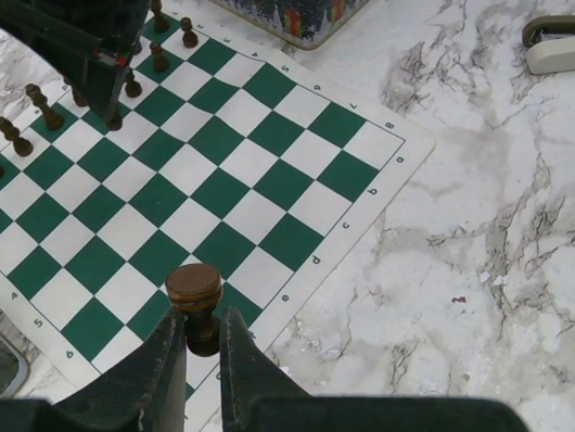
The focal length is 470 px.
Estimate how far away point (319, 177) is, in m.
0.383
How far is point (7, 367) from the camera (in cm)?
32.3
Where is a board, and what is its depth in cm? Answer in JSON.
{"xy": [253, 166], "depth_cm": 39.6}
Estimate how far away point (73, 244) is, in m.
0.390
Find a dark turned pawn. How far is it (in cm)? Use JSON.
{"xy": [193, 280], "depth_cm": 13.2}
